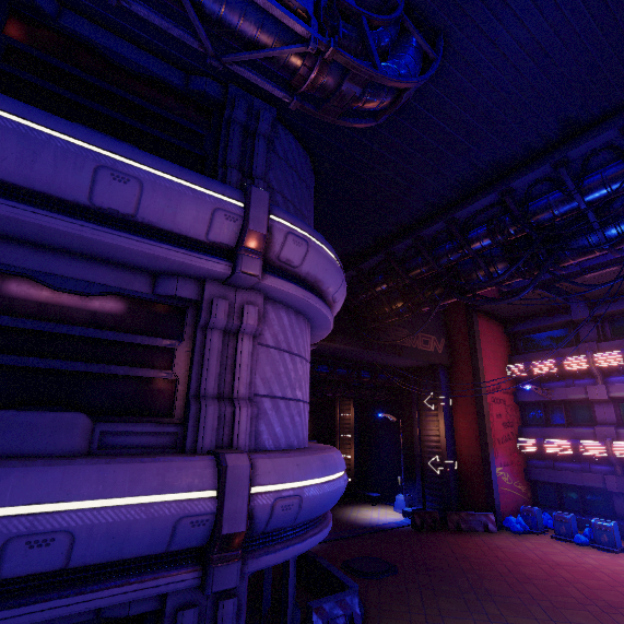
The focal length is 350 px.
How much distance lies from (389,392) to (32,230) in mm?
22052

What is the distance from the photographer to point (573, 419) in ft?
67.2

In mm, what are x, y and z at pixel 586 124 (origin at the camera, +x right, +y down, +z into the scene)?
(7023, -4796, 8974)

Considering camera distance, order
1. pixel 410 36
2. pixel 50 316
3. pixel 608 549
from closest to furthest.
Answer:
pixel 50 316 → pixel 410 36 → pixel 608 549

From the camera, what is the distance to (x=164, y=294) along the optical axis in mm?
6188

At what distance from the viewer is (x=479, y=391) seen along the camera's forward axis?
20.8 metres

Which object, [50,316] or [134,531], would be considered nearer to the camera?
[134,531]

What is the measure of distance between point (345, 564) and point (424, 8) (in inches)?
663

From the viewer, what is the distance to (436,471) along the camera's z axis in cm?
2124

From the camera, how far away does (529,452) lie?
21.5 meters

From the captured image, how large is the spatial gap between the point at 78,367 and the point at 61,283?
1.33 metres

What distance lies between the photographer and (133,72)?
23.5 ft

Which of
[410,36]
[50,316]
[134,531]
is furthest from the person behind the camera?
[410,36]

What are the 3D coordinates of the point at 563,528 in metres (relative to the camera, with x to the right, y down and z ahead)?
(12.66, 10.91, 17.06)

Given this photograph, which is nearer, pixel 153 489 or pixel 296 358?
pixel 153 489

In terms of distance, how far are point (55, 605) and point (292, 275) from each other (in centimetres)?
586

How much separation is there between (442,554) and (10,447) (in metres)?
16.4

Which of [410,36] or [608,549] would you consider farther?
[608,549]

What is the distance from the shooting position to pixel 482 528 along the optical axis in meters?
18.0

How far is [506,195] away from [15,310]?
12.3 meters

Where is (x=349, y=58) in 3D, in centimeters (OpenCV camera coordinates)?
(52, -354, 500)

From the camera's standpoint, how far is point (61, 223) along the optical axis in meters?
4.97

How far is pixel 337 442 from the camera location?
2976 cm
